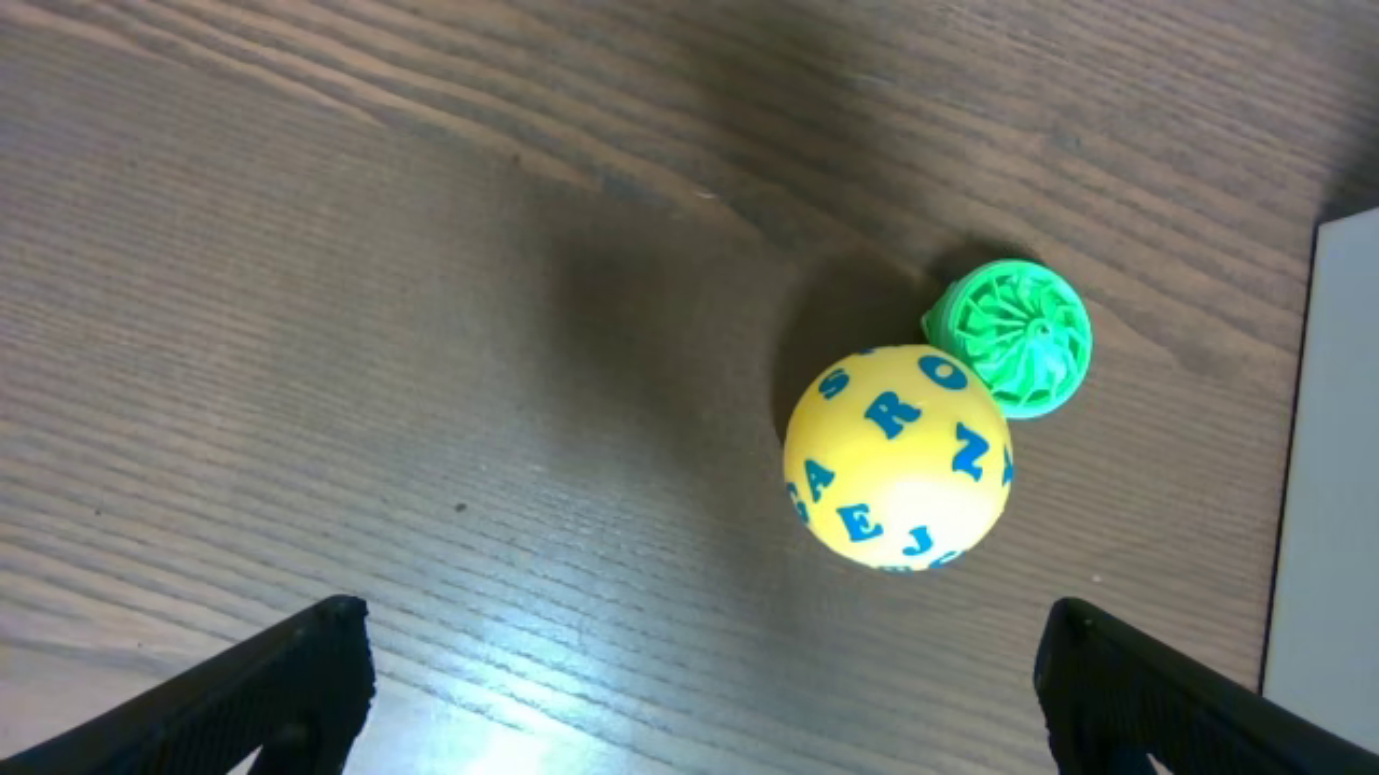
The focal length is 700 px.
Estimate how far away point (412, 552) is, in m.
0.228
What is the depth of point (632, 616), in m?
0.232
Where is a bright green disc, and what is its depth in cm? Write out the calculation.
Pixel: (1007, 321)
Endpoints: (963, 277), (1076, 387)
Size in the image = √((1076 - 963)² + (387 - 277)²) = 158 px
Actual size ≈ 5.0 cm
Distance from the camera = focal length × actual size / size in the image = 700 × 5.0 / 158 = 22.2 cm
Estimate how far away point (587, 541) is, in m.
0.233
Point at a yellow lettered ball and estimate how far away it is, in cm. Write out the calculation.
Pixel: (897, 433)
Endpoints: (818, 378), (980, 540)
Size in the image = √((980 - 818)² + (540 - 378)²) = 229 px
Actual size ≈ 6.2 cm
Distance from the camera = focal length × actual size / size in the image = 700 × 6.2 / 229 = 19.0 cm
